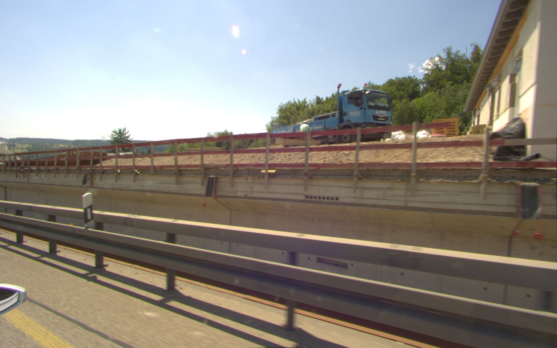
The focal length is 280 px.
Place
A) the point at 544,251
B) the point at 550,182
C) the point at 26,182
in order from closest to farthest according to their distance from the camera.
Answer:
the point at 550,182
the point at 544,251
the point at 26,182

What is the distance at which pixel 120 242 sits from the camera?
14805 mm

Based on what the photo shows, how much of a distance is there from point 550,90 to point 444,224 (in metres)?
3.99

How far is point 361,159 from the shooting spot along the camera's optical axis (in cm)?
1016

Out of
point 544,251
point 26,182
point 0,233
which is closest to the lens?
point 544,251

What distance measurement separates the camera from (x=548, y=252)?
7.42 metres

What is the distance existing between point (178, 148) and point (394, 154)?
356 inches

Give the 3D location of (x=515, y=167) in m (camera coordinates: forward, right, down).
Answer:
(6.79, 5.65, -0.26)

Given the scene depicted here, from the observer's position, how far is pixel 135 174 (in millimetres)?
14564

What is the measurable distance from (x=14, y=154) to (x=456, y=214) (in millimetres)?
31765

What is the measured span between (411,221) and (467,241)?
160cm

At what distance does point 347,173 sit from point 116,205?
50.4 feet

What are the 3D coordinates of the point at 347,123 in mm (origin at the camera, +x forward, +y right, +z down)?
(15384, 3705, -2905)

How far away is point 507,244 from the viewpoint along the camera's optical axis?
7.85m

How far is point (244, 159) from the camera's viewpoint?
44.6 ft

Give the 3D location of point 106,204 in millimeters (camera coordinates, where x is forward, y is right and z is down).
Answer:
(18518, -11179, 1551)

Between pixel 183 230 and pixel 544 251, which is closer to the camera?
pixel 544 251

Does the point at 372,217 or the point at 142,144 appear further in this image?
the point at 142,144

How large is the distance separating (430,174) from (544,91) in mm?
3152

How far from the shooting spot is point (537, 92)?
703 cm

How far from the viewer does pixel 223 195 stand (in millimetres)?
11656

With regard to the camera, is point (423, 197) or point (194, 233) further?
point (194, 233)

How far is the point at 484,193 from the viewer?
7.09 metres
